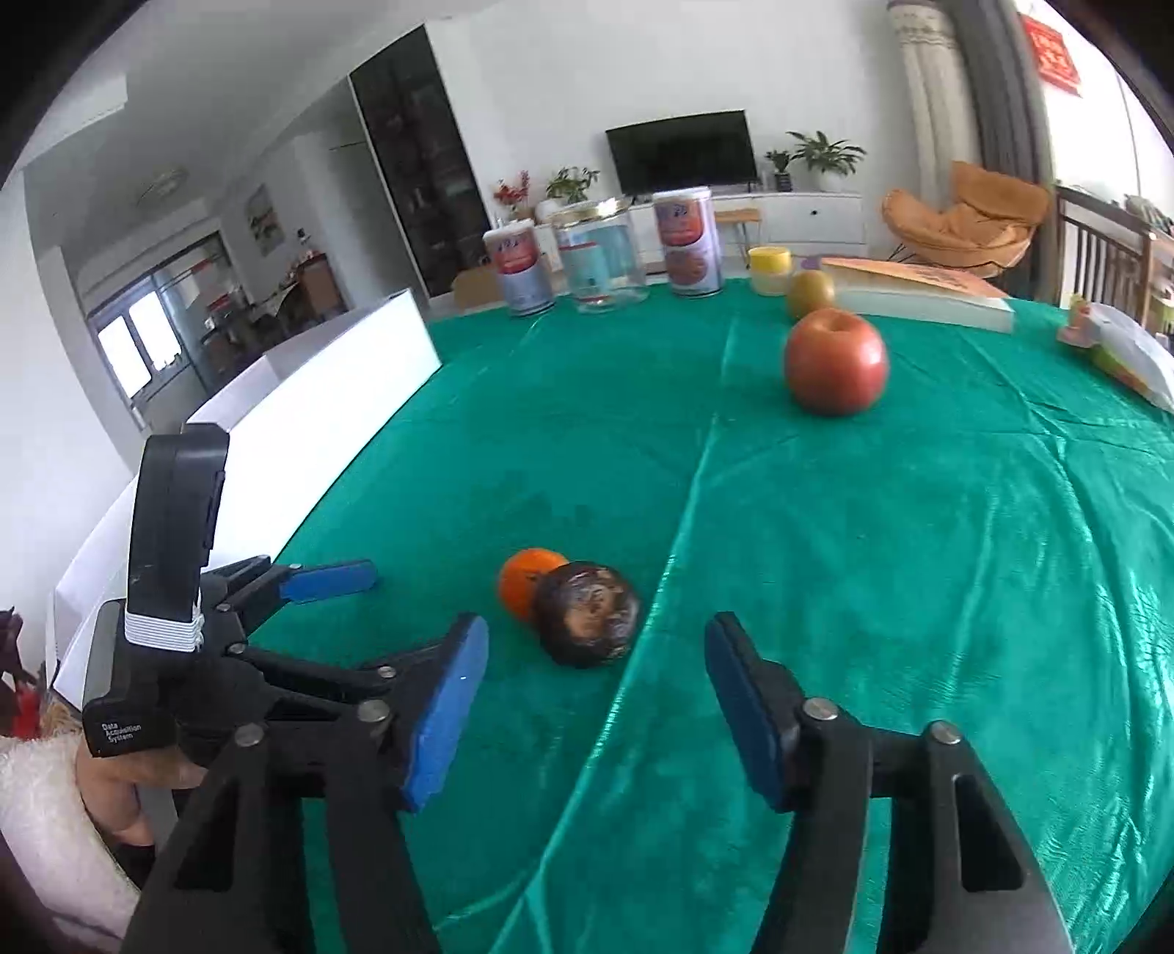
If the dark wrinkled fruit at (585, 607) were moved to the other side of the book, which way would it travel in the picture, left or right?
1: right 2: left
1
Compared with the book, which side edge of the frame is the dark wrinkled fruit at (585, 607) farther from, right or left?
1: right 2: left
1
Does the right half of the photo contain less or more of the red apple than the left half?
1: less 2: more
2
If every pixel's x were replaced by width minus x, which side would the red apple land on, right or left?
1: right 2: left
2
